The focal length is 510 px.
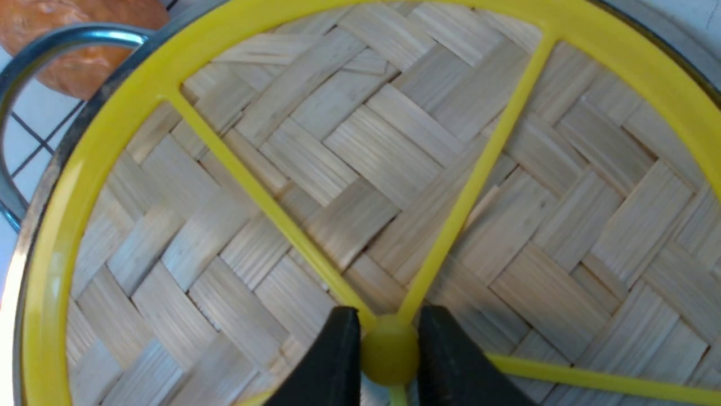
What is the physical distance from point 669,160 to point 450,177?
53mm

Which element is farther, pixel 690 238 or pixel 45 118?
pixel 45 118

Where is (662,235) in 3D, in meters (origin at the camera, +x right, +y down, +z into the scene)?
(0.069, 0.006, 0.121)

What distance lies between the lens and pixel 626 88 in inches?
5.18

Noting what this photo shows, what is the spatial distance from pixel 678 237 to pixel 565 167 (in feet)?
0.098

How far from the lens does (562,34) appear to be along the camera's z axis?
0.136 m

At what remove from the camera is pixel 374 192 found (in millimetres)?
128

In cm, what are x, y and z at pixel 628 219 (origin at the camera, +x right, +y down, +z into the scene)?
(6.2, 0.2, 12.3)

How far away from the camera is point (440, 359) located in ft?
0.299

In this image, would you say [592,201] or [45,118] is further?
[45,118]

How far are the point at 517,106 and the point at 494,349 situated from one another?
61 millimetres

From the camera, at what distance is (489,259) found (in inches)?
4.91

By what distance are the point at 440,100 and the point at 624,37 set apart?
0.049 metres

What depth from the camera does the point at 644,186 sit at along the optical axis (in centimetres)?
12.4

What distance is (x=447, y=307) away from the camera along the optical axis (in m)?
0.124

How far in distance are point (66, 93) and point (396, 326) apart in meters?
0.223

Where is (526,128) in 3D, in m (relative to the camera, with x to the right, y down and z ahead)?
(0.039, -0.021, 0.129)

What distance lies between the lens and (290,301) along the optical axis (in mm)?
138

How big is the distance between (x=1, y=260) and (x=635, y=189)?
310 millimetres

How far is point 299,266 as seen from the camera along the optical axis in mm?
141
